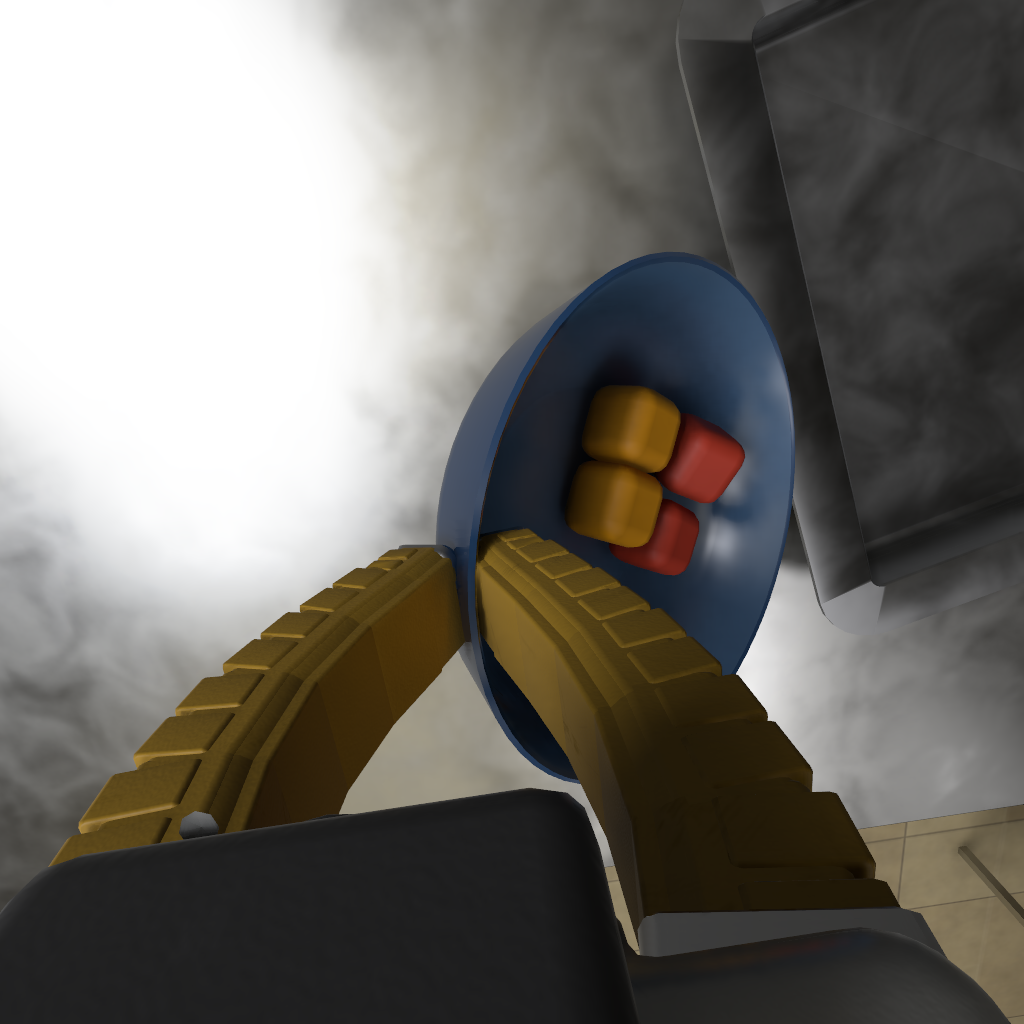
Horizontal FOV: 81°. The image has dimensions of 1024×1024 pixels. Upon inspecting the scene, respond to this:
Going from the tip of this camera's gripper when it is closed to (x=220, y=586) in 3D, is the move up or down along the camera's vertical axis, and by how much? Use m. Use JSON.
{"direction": "down", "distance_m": 0.033}

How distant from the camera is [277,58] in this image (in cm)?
33.0

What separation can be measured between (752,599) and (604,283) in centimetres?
16.8

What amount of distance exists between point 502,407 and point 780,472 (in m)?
0.17

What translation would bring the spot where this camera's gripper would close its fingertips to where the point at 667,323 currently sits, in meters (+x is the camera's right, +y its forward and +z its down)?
(0.072, 0.061, -0.093)

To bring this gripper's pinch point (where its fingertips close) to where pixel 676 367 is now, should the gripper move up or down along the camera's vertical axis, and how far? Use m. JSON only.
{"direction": "up", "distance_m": 0.081}

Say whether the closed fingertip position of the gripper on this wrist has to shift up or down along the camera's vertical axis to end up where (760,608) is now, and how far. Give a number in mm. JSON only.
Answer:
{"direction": "down", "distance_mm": 22}

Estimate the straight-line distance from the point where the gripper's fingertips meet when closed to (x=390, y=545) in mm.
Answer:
269

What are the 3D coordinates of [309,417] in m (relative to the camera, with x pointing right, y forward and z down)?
(-0.134, 0.394, -0.062)

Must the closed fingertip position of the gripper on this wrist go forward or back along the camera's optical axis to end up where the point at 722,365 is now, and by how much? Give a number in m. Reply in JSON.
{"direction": "forward", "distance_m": 0.077}

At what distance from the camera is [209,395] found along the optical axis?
0.39 metres

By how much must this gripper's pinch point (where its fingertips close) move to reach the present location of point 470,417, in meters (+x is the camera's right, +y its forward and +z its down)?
(0.001, 0.003, -0.048)

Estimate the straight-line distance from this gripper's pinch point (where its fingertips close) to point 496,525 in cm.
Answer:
5.2

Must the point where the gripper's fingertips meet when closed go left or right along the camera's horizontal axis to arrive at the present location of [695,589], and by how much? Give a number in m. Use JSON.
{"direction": "right", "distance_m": 0.098}

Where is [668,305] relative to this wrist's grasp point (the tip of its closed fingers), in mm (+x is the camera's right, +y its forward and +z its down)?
(69, 49, -95)

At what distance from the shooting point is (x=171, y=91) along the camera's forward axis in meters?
0.33

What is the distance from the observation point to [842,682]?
48.6 centimetres

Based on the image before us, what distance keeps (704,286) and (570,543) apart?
107mm

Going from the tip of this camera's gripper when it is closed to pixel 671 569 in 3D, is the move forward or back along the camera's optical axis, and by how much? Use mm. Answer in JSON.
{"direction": "forward", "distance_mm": 79}

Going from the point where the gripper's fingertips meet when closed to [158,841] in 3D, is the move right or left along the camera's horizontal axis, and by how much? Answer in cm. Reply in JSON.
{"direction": "left", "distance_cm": 3.1}
